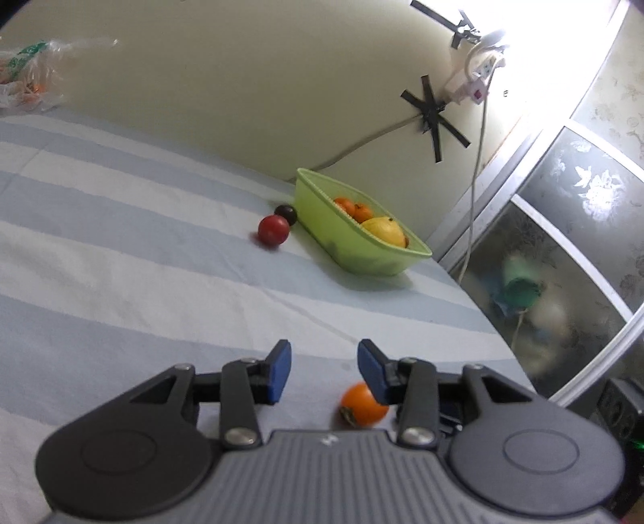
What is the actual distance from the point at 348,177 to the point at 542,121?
567 millimetres

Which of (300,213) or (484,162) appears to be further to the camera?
(484,162)

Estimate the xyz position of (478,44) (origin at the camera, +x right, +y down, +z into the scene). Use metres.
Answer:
(0.249, -0.381, 0.341)

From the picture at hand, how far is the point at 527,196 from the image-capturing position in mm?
613

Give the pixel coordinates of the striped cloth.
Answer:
(120, 258)

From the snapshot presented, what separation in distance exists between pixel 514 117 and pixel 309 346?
75.8 cm

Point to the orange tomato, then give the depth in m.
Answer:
(362,410), 0.160 m

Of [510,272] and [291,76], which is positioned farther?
[510,272]

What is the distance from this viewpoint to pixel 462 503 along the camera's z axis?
38mm

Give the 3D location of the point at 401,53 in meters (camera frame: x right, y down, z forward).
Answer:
(0.126, -0.383, 0.404)

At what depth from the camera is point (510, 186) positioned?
641mm

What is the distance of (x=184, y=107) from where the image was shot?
0.35m

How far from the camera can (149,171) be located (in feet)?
0.86

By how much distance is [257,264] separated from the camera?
0.25 meters

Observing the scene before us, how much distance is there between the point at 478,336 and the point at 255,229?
0.36 m

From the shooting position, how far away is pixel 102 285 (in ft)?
0.45

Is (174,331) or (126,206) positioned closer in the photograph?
(174,331)

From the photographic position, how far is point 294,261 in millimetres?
282

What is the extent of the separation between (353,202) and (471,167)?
0.39 meters
